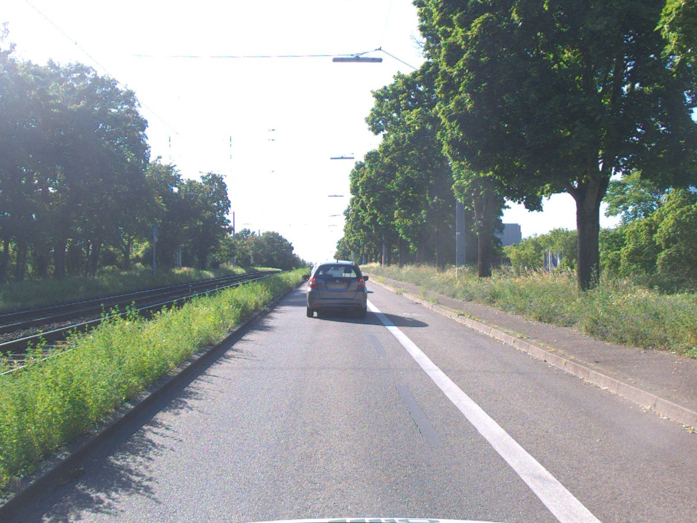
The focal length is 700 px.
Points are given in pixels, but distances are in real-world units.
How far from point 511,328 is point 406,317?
15.2 ft

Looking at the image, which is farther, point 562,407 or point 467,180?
point 467,180

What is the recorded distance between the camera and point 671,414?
755 cm

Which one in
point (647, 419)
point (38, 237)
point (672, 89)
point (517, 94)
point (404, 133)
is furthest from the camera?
point (404, 133)

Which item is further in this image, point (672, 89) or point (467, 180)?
point (467, 180)

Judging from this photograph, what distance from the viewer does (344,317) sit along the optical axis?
19234 millimetres

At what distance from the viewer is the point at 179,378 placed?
8.56 m

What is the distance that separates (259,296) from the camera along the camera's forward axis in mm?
20219

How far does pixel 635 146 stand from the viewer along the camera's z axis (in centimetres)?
1588

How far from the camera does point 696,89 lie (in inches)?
681

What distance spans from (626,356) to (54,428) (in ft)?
28.0

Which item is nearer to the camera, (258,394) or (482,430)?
(482,430)

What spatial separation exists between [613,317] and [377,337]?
180 inches

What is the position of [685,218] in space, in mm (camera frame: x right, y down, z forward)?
(26034, -3213, 54475)

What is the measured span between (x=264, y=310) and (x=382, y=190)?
24.7 metres

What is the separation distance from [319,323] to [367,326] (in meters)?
1.26

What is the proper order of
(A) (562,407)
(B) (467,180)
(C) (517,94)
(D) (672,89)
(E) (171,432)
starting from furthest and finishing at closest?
(B) (467,180), (C) (517,94), (D) (672,89), (A) (562,407), (E) (171,432)

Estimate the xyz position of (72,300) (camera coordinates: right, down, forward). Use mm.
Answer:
(-10291, 1378, 26182)

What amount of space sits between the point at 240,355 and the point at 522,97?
373 inches

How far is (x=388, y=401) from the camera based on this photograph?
305 inches

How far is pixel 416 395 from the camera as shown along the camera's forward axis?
824 centimetres

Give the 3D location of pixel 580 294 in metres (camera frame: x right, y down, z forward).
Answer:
(5.65, 0.78, 17.16)

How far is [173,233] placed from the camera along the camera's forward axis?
77645mm
